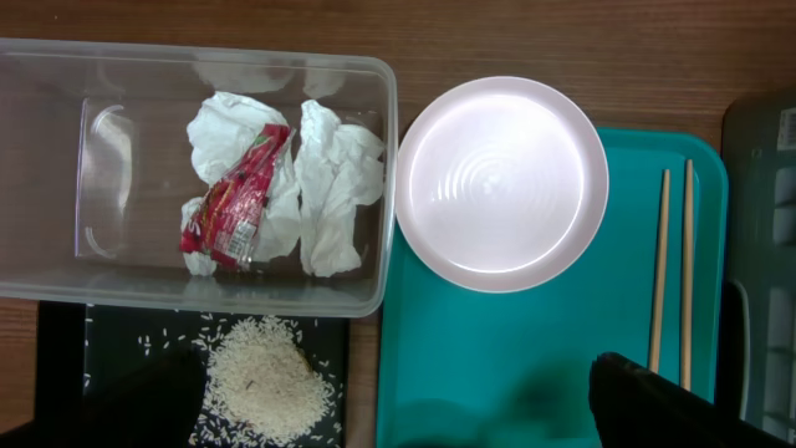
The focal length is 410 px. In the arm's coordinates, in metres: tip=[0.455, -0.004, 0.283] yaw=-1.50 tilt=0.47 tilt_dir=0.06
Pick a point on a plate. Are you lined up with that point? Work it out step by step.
Plate: pixel (501, 176)
Spot straight below the gripper: (395, 267)
Error right in the image: about 0.096 m
Error up in the image: about 0.084 m
Image right, in the arm's axes = (cos(yaw), sin(yaw)) = (cos(-1.50), sin(-1.50)) = (0.071, -0.997)
Image up, in the arm's axes = (-sin(yaw), cos(yaw)) = (0.997, 0.071)
Move = error right * image right + error up * image up = 0.096 * (0.071, -0.997) + 0.084 * (0.997, 0.071) = (0.091, -0.090) m
Goal = tip + move = (0.455, -0.004) + (0.091, -0.090) = (0.546, -0.094) m
Distance to move = sqrt(0.091^2 + (-0.090)^2) = 0.128 m
Lined up (within 0.02 m)? 0.128 >= 0.02, so no
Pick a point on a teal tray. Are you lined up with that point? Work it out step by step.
Teal tray: pixel (488, 355)
Spot straight below the gripper: (395, 267)
Error right in the image: about 0.087 m
Error up in the image: about -0.083 m
Image right, in the arm's axes = (cos(yaw), sin(yaw)) = (cos(-1.50), sin(-1.50)) = (0.071, -0.997)
Image up, in the arm's axes = (-sin(yaw), cos(yaw)) = (0.997, 0.071)
Move = error right * image right + error up * image up = 0.087 * (0.071, -0.997) + (-0.083) * (0.997, 0.071) = (-0.077, -0.093) m
Goal = tip + move = (0.455, -0.004) + (-0.077, -0.093) = (0.378, -0.097) m
Distance to move = sqrt((-0.077)^2 + (-0.093)^2) = 0.121 m
Lined up (within 0.02 m)? 0.121 >= 0.02, so no
